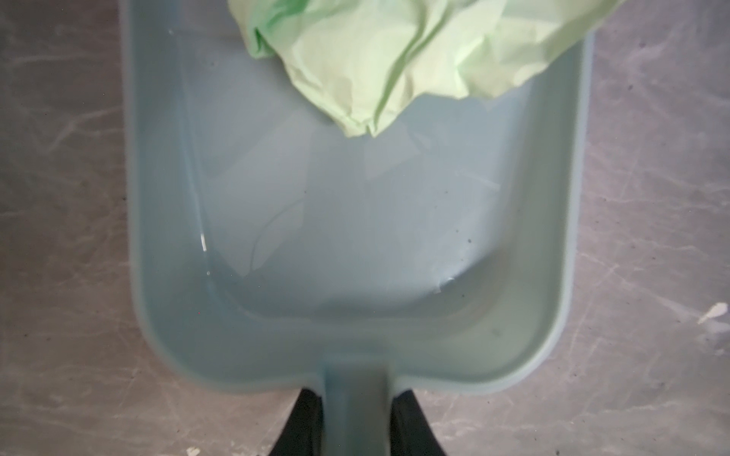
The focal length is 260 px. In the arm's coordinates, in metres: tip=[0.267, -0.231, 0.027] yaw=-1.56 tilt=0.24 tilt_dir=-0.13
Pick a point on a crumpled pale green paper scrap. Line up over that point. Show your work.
Crumpled pale green paper scrap: at (394, 59)
Where the gripper would land: (353, 348)
Gap right in the picture ~ 0.009 m
Gap up in the picture ~ 0.093 m
Picture right, in the arm's axes = (cos(yaw), sin(yaw)) = (cos(-1.56), sin(-1.56)) = (0.011, -1.000)
Picture up, in the arm's axes = (-sin(yaw), cos(yaw)) = (1.000, 0.011)
Move = gap right * picture right + gap up * picture up = 0.009 * (0.011, -1.000) + 0.093 * (1.000, 0.011) = (0.093, -0.008) m
Goal = tip + move = (0.267, -0.231) + (0.093, -0.008) = (0.360, -0.239) m
Distance to move = sqrt(0.093**2 + (-0.008)**2) = 0.093 m
Already lined up (within 0.02 m)? 0.093 >= 0.02, so no
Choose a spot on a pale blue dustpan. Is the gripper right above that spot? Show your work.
Pale blue dustpan: at (356, 236)
Where the gripper would land: (353, 348)
Gap right in the picture ~ 0.001 m
Gap up in the picture ~ 0.045 m
Picture right, in the arm's axes = (cos(yaw), sin(yaw)) = (cos(-1.56), sin(-1.56)) = (0.011, -1.000)
Picture up, in the arm's axes = (-sin(yaw), cos(yaw)) = (1.000, 0.011)
Move = gap right * picture right + gap up * picture up = 0.001 * (0.011, -1.000) + 0.045 * (1.000, 0.011) = (0.045, -0.001) m
Goal = tip + move = (0.267, -0.231) + (0.045, -0.001) = (0.312, -0.232) m
Distance to move = sqrt(0.045**2 + (-0.001)**2) = 0.045 m
Lined up (within 0.02 m)? 0.045 >= 0.02, so no
